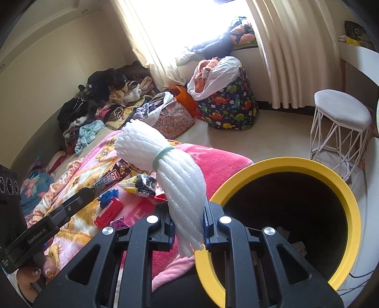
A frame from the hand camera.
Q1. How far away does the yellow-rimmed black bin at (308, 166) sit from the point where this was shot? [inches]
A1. 7.7 inches

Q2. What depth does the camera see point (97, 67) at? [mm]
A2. 1792 millimetres

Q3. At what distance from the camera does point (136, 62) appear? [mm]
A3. 1704 millimetres

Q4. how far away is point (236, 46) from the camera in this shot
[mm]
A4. 986 millimetres

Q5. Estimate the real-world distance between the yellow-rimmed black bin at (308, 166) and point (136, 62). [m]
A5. 2.269 metres

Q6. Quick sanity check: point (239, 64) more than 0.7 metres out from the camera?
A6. yes

